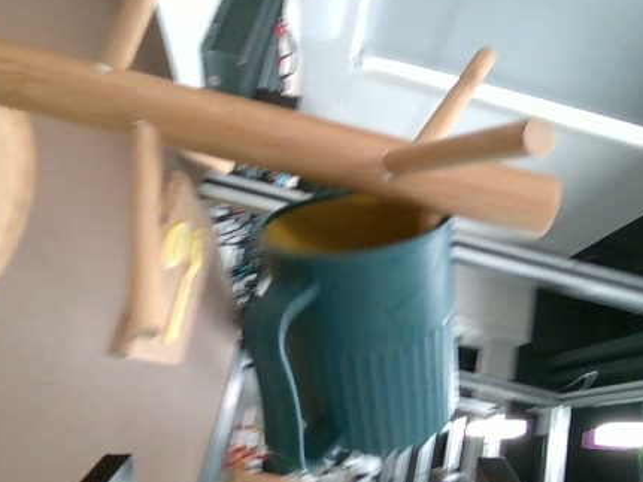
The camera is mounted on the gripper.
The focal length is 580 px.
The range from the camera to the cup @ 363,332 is 20.9 cm.
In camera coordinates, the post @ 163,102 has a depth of 20.8 cm.
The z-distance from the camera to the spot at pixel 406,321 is 21.0 cm.
